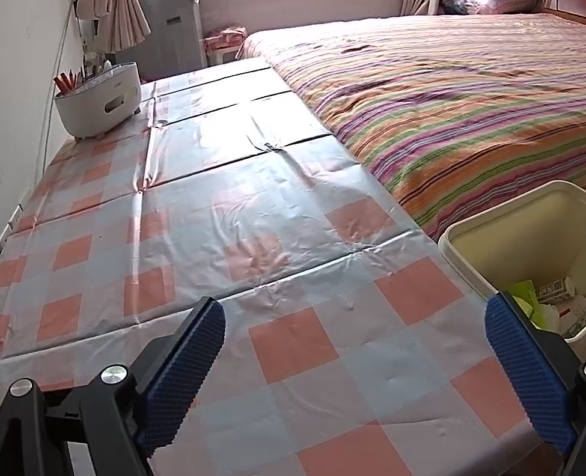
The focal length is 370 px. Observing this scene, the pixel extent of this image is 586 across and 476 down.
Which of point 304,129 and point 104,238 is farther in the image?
point 304,129

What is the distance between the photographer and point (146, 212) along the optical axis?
454 mm

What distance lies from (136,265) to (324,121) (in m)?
0.421

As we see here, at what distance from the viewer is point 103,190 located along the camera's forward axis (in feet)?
1.703

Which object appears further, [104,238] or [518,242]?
[104,238]

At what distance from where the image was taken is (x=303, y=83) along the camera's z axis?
2.564 ft

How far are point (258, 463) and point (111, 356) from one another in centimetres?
16.0

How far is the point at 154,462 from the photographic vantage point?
0.209 metres

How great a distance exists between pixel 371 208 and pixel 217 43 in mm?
2243

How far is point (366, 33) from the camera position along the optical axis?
113.3cm

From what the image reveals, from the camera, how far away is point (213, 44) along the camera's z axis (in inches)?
85.06

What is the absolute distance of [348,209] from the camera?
392 mm

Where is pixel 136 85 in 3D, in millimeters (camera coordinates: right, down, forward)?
(-377, -337, 750)

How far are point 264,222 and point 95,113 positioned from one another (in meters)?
0.535

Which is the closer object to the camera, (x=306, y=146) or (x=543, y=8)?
(x=306, y=146)

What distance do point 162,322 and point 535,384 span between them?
295 mm

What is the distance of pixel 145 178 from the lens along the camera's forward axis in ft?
1.728

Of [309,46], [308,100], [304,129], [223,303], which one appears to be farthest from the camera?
[309,46]

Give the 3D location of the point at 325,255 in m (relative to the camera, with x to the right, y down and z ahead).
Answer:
(0.030, 0.016, 0.344)

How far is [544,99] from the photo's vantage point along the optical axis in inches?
21.76

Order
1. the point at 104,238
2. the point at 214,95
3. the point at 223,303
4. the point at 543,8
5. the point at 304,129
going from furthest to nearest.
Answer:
the point at 543,8
the point at 214,95
the point at 304,129
the point at 104,238
the point at 223,303

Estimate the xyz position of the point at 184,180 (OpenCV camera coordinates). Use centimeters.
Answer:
(-15.5, -7.7, 50.2)

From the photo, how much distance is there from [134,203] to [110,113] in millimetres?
359
